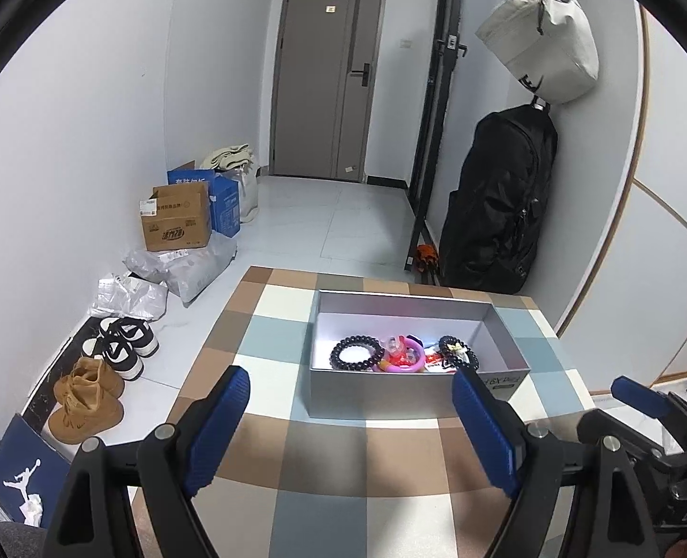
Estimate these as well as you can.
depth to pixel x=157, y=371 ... 684 millimeters
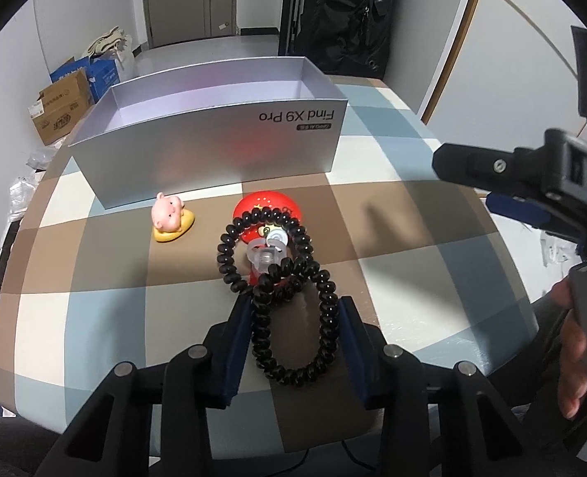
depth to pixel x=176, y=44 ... 1626 millimeters
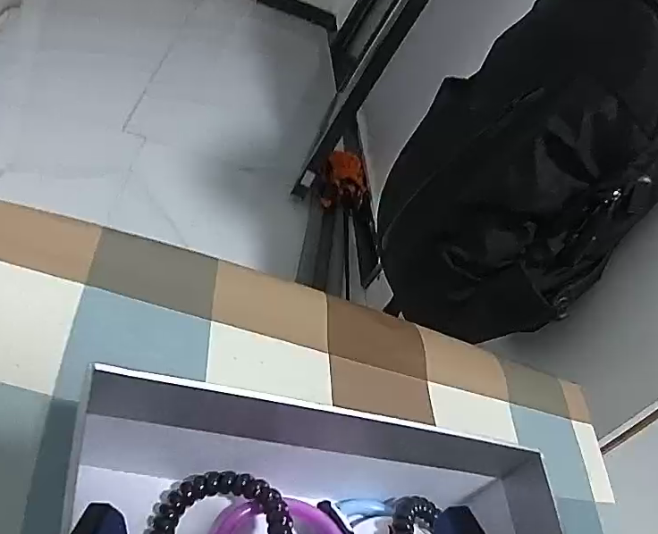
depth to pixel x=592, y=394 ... 482 millimeters
